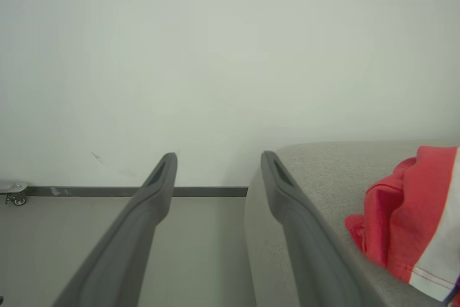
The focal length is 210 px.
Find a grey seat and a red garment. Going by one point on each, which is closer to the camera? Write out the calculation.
Grey seat: at (334, 168), depth ~ 36.2 cm
Red garment: at (416, 233), depth ~ 18.3 cm
Depths: 18.3 < 36.2
Closer to the camera: red garment
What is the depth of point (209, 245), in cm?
67.3
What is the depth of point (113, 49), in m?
0.538
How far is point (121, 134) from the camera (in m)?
0.680
